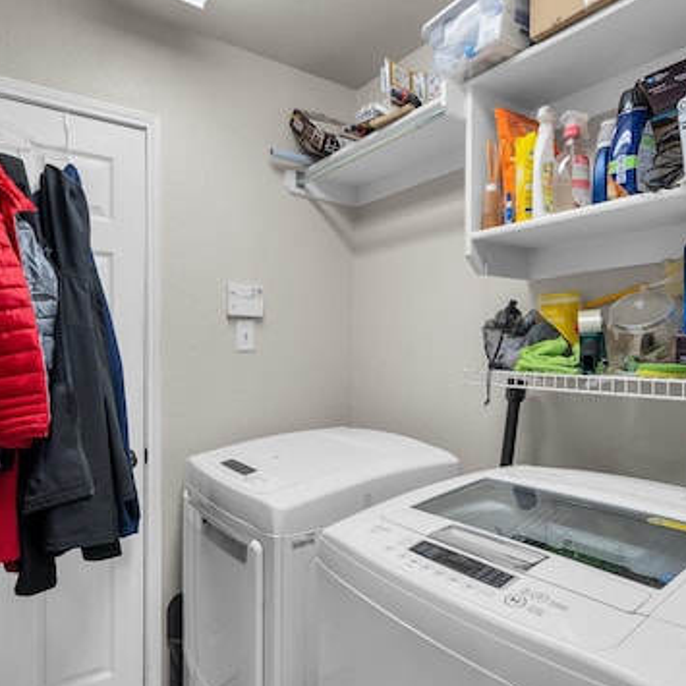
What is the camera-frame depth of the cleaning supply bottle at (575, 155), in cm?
122.1
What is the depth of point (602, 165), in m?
1.154
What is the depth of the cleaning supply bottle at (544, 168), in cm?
123.5
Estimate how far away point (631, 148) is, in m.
1.091
